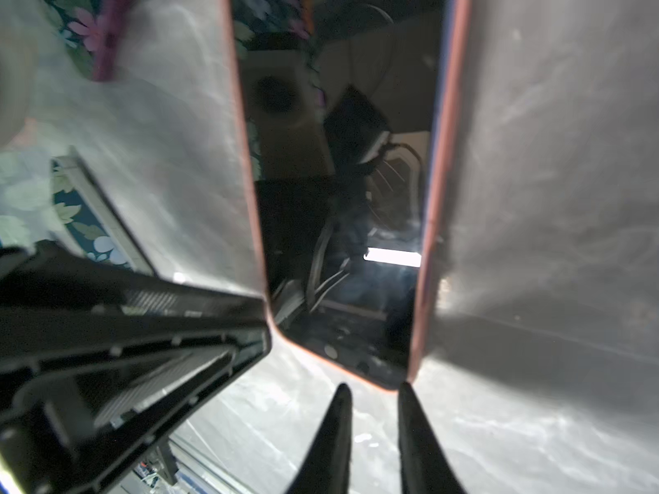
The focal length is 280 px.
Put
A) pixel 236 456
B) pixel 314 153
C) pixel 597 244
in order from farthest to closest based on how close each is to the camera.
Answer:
pixel 236 456, pixel 314 153, pixel 597 244

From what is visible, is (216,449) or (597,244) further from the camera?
(216,449)

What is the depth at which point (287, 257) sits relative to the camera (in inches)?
5.06

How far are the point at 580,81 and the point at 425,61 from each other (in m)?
0.037

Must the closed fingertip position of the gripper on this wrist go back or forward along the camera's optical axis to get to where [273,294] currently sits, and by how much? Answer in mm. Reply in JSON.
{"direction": "forward", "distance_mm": 47}

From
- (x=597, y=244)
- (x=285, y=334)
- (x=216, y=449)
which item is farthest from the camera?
(x=216, y=449)

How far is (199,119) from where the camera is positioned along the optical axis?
13.7cm

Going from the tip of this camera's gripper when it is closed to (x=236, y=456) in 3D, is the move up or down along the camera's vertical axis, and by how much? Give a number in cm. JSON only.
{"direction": "down", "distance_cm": 12.3}

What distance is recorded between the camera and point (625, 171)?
0.181ft

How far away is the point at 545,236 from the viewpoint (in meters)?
0.069

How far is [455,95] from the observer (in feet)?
0.230

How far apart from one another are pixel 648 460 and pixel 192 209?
210mm

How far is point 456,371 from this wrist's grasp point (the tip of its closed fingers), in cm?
3.6

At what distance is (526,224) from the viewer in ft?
0.233

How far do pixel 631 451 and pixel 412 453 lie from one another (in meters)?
0.073

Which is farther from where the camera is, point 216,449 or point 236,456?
point 216,449

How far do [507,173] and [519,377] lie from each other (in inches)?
2.54

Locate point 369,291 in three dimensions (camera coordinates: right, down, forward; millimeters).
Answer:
(17, 16, 108)

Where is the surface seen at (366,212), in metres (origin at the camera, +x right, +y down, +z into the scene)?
(0.014, -0.012, 0.097)

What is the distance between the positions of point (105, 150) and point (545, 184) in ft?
0.802

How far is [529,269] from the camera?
7.4cm

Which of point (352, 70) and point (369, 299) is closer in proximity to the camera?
point (352, 70)

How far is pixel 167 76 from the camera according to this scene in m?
0.141

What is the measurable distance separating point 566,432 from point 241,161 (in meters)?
0.156

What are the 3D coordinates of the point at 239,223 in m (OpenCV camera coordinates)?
(-0.043, -0.011, 0.146)

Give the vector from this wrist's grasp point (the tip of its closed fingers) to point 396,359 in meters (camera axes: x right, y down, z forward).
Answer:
(0.014, -0.006, 0.014)

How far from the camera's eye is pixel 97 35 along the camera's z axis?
148 millimetres
